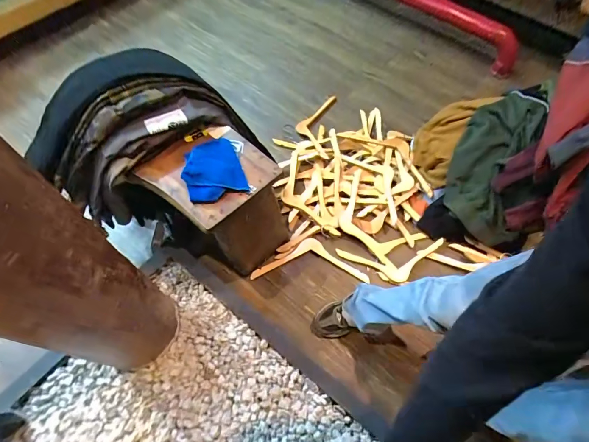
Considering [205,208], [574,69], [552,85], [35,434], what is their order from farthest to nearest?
[552,85], [574,69], [35,434], [205,208]

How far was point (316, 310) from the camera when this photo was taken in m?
1.085

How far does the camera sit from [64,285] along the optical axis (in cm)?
48.8

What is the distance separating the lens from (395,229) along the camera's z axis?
1210mm

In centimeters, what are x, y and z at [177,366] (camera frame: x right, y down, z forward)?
(-33.3, 41.3, 91.0)

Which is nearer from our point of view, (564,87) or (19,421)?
(19,421)

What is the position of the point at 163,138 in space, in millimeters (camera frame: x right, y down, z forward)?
(-313, -197, 767)

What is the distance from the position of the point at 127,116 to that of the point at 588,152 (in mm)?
1157

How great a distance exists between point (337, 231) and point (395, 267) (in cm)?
24.5

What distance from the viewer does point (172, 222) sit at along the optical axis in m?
1.197

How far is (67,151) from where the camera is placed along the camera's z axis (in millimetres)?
775

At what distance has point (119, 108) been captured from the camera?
73.5 centimetres

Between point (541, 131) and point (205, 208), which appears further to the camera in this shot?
point (541, 131)

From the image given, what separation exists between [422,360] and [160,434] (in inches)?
31.12

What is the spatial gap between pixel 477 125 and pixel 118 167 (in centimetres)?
109.8

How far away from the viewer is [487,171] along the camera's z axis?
1.069m

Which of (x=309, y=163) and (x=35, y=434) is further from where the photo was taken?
(x=309, y=163)

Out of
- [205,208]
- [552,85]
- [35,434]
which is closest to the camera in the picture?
[205,208]

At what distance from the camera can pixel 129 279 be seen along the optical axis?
26.29 inches

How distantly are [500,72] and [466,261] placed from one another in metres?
1.182

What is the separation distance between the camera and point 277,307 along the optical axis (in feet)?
3.579

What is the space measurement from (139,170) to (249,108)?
3.011 ft

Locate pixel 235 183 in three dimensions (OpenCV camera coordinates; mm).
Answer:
(-137, -88, 748)
